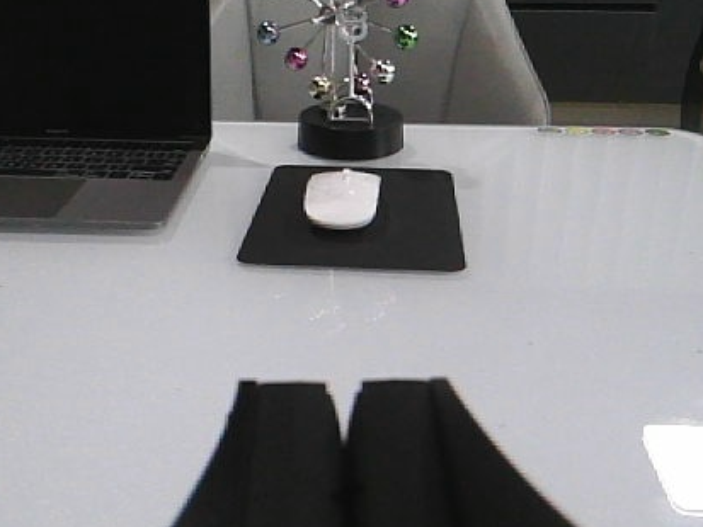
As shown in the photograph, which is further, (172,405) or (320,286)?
(320,286)

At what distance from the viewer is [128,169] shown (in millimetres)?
736

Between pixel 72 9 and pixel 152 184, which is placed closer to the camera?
pixel 152 184

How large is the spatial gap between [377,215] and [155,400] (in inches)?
11.02

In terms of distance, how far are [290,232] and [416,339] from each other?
17.2 cm

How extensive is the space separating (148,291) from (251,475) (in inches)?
18.72

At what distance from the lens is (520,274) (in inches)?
23.26

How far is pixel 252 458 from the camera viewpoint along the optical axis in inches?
3.89

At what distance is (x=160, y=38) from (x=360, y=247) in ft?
1.064

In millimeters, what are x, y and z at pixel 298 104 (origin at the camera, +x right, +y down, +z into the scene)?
(-67, -201, 1047)

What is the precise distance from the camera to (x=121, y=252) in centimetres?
60.6

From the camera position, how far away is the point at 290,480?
95 millimetres

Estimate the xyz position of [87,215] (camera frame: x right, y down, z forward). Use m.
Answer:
(-0.204, -0.038, 0.643)

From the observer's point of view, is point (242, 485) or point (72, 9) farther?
point (72, 9)

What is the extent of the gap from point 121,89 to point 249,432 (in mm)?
755

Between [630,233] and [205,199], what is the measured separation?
0.343 metres

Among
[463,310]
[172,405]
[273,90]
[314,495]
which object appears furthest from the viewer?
[273,90]

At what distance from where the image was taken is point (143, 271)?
0.580 meters

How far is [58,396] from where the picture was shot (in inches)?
17.67

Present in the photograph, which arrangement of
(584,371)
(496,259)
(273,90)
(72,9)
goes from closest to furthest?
(584,371) < (496,259) < (72,9) < (273,90)

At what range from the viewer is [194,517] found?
0.089m

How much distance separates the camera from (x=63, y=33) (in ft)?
2.582

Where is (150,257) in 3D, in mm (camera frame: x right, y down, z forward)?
(-144, -4, 599)
